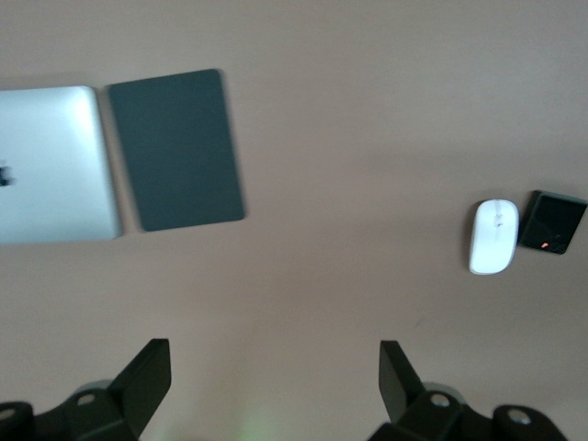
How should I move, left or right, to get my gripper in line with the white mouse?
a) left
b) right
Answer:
b
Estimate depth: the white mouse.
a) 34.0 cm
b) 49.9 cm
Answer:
b
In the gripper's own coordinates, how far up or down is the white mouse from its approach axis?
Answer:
Up: 2.0 cm
